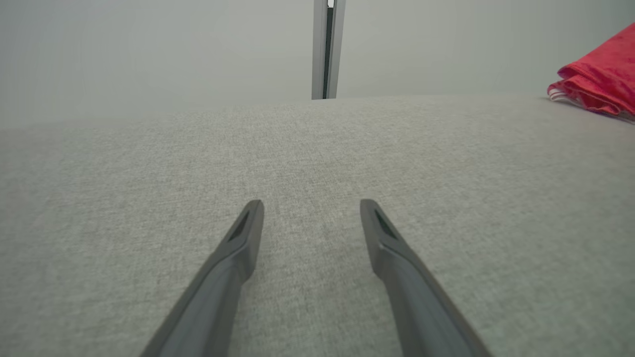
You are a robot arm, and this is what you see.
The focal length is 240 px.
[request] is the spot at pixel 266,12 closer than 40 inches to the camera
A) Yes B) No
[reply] A)
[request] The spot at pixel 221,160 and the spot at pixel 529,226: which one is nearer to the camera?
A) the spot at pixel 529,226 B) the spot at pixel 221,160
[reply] A)
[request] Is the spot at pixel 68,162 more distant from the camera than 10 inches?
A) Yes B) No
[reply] B)
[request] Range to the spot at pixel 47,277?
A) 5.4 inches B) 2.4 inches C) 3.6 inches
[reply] C)
